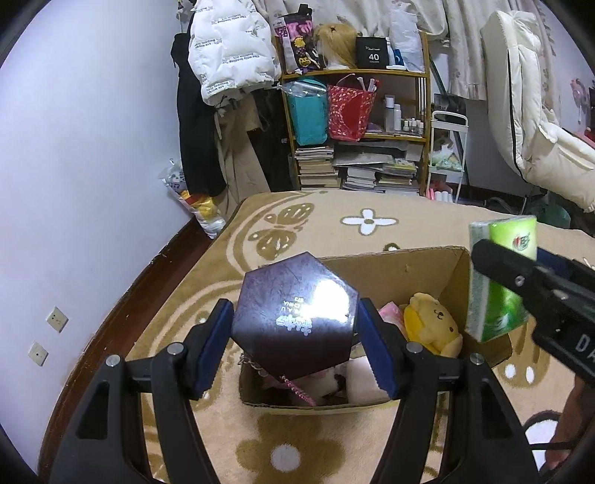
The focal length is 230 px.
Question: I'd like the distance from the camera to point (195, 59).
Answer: approximately 56.6 cm

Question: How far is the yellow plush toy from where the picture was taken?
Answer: approximately 19.8 cm

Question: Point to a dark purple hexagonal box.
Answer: (296, 315)

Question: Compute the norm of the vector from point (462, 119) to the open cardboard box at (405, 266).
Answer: approximately 99.1 cm

